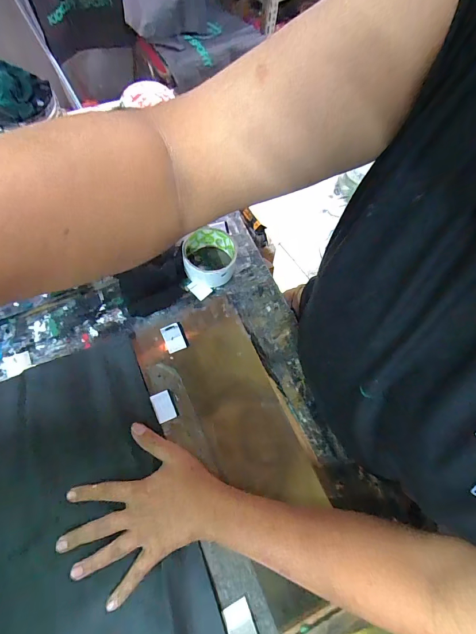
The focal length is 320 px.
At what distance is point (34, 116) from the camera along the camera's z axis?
44.5 centimetres

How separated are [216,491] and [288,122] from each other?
1.172ft

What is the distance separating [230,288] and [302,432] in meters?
0.240

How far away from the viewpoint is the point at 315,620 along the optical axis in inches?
14.31

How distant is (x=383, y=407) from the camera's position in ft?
0.921

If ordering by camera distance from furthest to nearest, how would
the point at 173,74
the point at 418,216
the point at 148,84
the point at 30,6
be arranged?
the point at 173,74 > the point at 30,6 > the point at 148,84 > the point at 418,216

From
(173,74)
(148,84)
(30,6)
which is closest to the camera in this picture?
(148,84)

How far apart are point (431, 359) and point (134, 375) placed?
36.3 centimetres

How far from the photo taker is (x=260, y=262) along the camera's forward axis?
54.0 centimetres

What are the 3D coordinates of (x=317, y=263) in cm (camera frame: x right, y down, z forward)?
(36.5, -24.8, 148.5)

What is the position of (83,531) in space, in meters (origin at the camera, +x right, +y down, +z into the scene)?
(-0.180, 0.250, 0.374)

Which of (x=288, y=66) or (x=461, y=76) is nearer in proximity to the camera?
(x=461, y=76)

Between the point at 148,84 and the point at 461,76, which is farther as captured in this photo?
the point at 148,84

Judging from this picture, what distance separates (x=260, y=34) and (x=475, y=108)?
1860mm

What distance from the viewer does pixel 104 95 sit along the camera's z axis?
1.662 meters

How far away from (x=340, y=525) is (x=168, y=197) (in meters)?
0.347

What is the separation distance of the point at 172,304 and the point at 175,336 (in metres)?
0.052

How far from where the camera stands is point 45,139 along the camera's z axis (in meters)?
0.158

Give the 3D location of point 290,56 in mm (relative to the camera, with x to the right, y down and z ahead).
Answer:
(31, -152, 188)

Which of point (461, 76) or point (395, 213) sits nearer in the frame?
point (461, 76)

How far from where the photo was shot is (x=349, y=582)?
0.964 ft

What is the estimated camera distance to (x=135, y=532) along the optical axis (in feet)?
1.199

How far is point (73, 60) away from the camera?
4.638ft
